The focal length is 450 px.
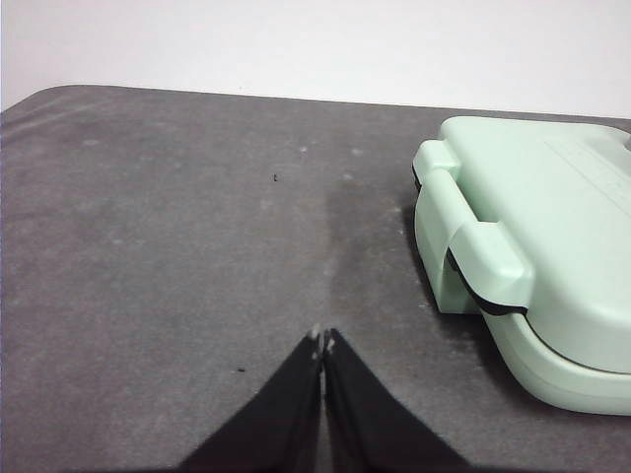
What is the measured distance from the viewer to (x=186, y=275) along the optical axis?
1.051 feet

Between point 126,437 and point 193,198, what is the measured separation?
0.772 ft

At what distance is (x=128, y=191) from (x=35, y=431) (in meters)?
0.24

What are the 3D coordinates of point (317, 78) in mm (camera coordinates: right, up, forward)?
(-8, 240, 676)

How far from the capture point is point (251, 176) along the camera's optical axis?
0.46m

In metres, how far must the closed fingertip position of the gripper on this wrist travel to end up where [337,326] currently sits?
0.17

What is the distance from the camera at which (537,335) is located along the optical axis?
21.8 cm

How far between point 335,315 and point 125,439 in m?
0.14

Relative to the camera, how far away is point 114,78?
2.169 ft

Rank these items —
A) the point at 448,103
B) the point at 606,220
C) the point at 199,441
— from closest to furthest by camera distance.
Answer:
the point at 199,441 < the point at 606,220 < the point at 448,103

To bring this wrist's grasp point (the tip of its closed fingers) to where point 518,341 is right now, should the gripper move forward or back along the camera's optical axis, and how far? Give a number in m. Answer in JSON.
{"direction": "forward", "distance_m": 0.106}

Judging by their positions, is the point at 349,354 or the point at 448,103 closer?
the point at 349,354

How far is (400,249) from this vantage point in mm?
366

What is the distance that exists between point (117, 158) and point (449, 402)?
400 mm

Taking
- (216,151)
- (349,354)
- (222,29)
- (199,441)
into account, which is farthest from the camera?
(222,29)

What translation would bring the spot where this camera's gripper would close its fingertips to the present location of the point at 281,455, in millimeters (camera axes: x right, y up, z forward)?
(-7, -5, -53)

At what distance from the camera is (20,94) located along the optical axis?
66.6 centimetres

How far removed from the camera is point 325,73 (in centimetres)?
67.3

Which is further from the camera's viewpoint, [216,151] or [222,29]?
[222,29]

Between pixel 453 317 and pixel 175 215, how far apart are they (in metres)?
0.24

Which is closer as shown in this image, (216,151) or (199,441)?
(199,441)

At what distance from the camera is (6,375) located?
0.24 meters

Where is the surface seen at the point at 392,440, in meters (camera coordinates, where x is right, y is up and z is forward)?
(0.011, -0.032, 0.072)

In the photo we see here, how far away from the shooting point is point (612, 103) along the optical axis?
0.72 metres

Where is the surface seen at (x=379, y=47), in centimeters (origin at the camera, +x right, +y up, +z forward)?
(8.2, 27.7, 65.7)

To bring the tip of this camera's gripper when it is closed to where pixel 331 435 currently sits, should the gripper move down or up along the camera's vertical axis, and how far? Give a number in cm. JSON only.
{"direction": "down", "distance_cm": 7.1}

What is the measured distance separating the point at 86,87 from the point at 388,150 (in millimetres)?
467
